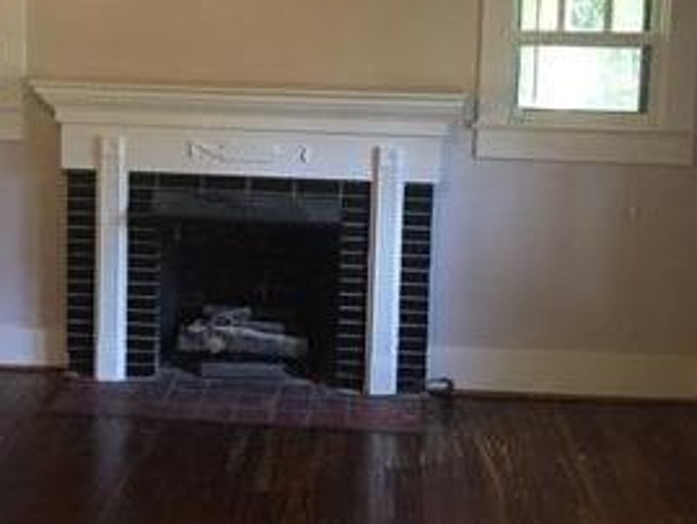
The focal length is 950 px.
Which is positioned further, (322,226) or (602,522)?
(322,226)

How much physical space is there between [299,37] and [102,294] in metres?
1.40

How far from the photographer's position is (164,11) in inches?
156

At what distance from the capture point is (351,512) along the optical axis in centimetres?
318

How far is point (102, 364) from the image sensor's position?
4184mm

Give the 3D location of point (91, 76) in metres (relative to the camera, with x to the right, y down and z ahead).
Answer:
(-1.11, -0.80, 4.01)

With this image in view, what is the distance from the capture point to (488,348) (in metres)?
4.25

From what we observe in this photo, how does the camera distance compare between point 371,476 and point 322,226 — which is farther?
point 322,226

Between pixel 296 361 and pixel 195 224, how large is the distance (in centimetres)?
76

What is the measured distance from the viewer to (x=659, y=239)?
4.12 meters

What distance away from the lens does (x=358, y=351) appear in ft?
13.6

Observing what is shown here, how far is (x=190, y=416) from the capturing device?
3883 mm

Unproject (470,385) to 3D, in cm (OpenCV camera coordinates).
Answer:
(52, 52, 427)

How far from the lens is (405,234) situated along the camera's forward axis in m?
4.05

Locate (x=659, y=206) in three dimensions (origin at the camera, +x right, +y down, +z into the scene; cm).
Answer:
(131, -24, 408)

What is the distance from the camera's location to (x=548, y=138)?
403 cm

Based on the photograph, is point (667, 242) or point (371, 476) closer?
point (371, 476)

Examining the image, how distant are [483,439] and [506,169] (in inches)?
43.8

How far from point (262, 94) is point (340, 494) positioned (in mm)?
1590

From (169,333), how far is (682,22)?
8.41 ft

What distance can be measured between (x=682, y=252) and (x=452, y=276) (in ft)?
3.19
